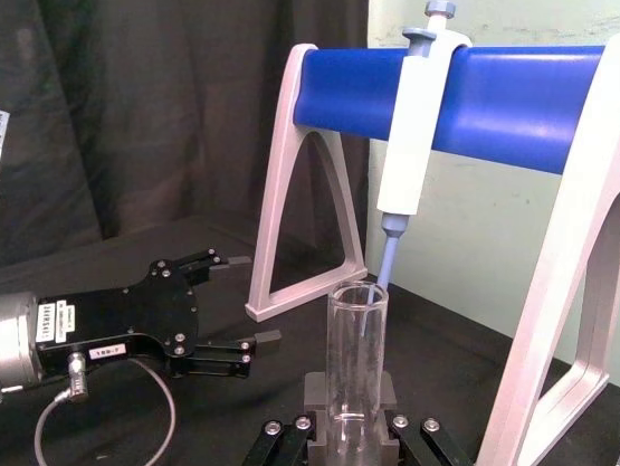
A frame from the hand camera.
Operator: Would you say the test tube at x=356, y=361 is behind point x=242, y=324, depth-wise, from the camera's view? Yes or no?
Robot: No.
